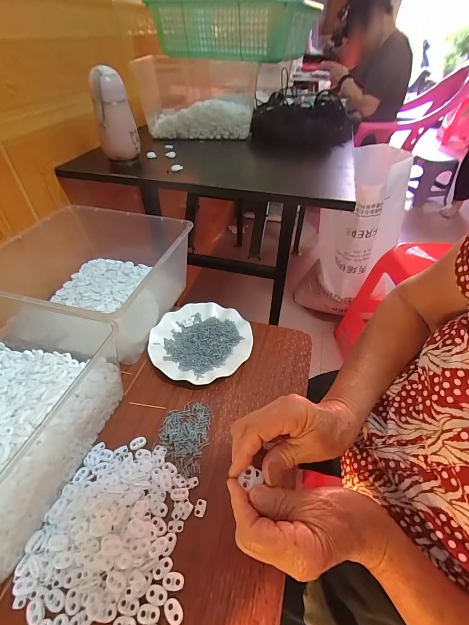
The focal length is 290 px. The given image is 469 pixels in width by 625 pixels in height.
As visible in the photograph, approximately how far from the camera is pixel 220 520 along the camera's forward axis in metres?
0.34

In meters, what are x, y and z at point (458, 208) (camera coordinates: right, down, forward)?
(1.719, -0.783, 2.269)

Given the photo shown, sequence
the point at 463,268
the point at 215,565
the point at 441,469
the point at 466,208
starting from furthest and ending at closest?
the point at 466,208
the point at 215,565
the point at 463,268
the point at 441,469

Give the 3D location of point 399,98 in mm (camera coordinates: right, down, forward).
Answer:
(887, -1136, 1632)

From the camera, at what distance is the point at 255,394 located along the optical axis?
1.554ft

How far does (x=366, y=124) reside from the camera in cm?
156.3

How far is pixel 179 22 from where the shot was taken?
780 millimetres

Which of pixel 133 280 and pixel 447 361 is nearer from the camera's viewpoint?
pixel 447 361

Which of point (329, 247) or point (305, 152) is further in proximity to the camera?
point (329, 247)

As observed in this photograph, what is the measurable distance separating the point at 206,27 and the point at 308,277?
2.841 feet

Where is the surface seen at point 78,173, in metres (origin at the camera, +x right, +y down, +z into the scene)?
(-0.318, -0.280, 0.621)

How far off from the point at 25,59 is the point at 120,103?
164 millimetres

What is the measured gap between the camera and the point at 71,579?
0.979 feet

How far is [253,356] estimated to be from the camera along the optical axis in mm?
532

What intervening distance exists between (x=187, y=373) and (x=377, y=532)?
339mm

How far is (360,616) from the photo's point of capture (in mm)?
276

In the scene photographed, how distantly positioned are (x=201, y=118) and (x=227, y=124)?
6.5 cm

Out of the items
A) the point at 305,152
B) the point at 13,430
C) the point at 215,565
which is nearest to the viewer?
the point at 215,565

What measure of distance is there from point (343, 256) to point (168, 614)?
3.511 feet

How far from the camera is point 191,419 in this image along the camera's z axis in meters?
0.43

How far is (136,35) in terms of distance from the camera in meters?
0.88

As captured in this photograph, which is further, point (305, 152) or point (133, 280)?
point (305, 152)

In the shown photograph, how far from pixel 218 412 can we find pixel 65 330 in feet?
1.04
